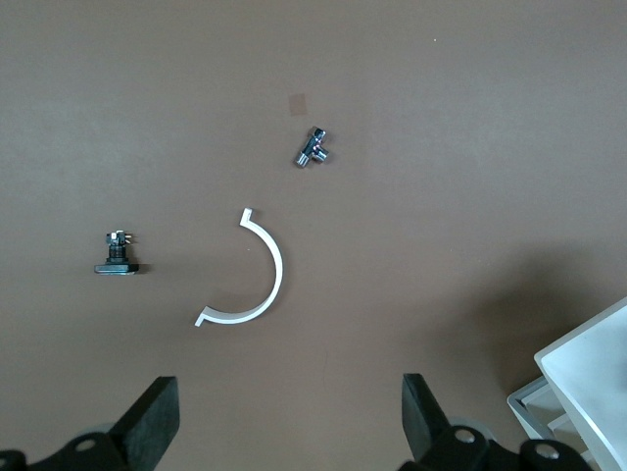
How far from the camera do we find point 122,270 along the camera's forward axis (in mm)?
558

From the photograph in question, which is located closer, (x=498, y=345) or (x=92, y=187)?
(x=92, y=187)

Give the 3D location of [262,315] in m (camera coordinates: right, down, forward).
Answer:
(-0.085, 0.118, 0.591)

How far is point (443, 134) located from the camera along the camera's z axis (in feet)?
1.82

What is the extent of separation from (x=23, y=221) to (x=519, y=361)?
80.1 cm

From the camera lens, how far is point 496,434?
620 mm

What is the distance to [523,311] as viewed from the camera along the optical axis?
59.2 centimetres

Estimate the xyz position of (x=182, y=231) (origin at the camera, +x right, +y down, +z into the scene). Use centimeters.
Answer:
(-20.2, -1.3, 57.2)

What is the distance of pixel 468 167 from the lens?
560mm

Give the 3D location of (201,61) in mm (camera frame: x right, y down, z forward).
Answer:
(-164, -254, 538)

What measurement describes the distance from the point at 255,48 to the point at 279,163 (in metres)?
0.16

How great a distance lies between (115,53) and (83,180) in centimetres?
18.8

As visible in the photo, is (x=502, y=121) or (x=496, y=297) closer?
(x=502, y=121)

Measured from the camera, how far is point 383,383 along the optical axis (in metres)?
0.61

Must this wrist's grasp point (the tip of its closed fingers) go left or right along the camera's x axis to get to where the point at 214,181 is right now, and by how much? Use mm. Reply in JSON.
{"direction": "left", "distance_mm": 141}

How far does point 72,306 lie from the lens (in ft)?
1.93

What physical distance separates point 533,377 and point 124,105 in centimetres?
75.5

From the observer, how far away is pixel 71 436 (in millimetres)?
617

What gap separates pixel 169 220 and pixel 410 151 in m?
0.37

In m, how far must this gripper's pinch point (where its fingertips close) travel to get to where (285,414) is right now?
0.50

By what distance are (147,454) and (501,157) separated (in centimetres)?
57.8

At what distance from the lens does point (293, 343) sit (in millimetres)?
598

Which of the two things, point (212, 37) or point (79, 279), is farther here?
point (79, 279)

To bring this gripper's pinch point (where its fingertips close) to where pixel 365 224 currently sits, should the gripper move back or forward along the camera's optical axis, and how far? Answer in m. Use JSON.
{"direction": "forward", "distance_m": 0.408}

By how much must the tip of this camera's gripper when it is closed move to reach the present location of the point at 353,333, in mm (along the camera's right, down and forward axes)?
(68, 84, 431)
